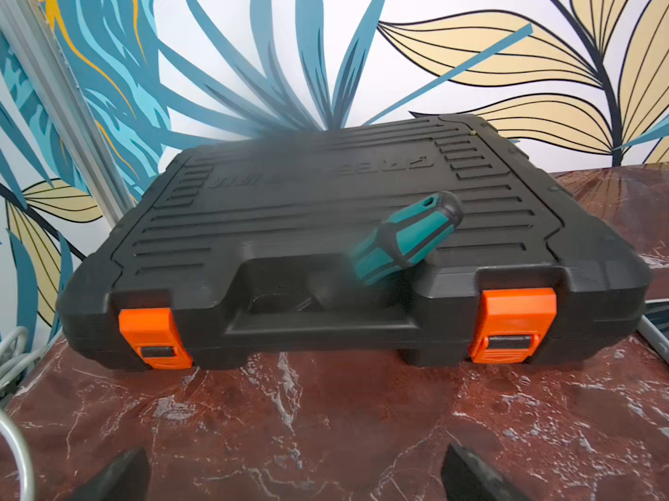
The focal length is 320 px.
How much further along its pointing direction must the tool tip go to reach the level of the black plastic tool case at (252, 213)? 19.1cm.
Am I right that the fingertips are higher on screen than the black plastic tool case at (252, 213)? No.
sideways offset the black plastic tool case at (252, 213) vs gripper Left 3.4cm.
